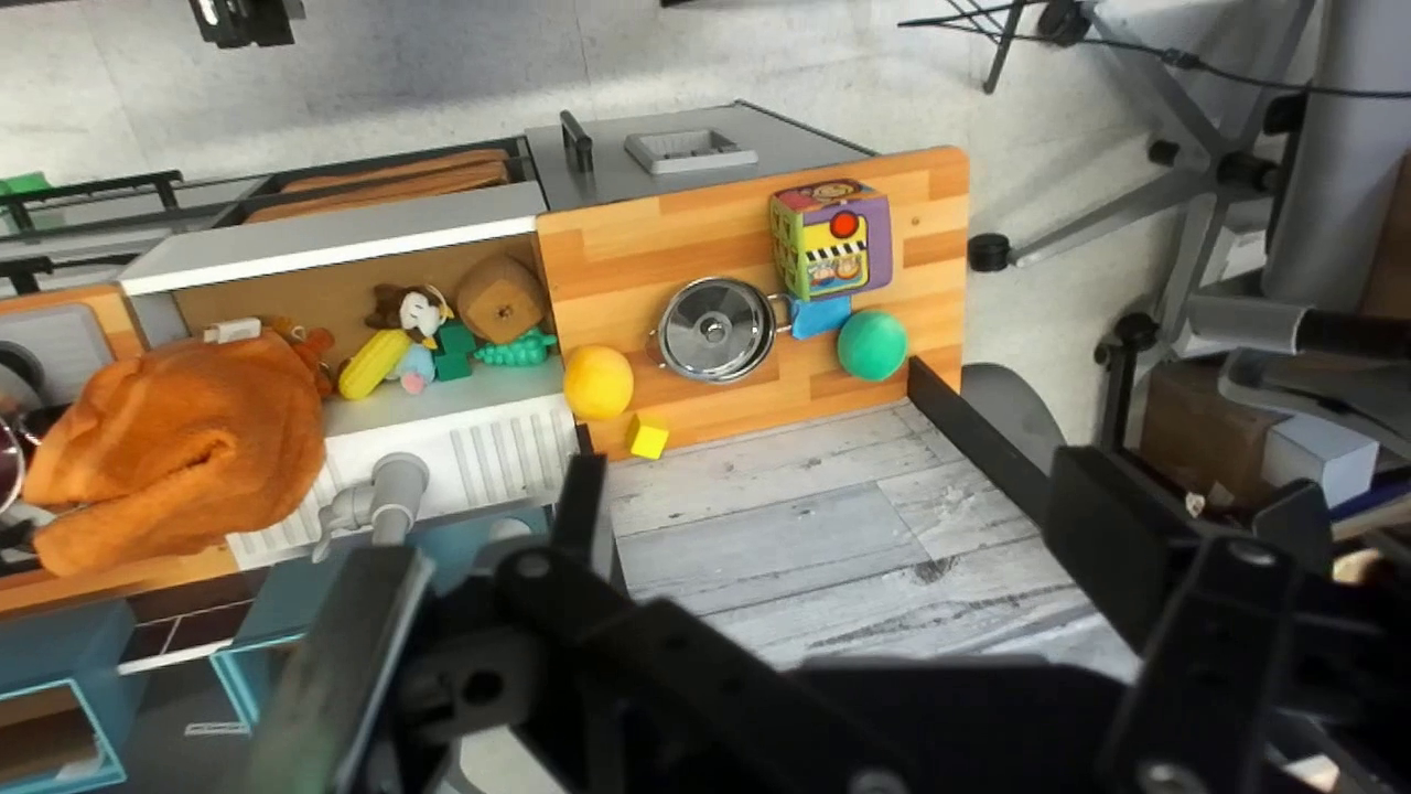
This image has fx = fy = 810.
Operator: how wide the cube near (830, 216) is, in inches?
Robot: 4.0
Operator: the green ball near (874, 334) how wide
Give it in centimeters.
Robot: 6.2
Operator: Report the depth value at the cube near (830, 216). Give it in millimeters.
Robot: 667
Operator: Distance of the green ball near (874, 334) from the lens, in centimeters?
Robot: 73.3
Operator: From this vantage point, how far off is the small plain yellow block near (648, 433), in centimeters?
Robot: 75.6
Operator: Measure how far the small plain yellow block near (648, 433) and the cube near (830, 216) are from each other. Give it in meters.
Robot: 0.256
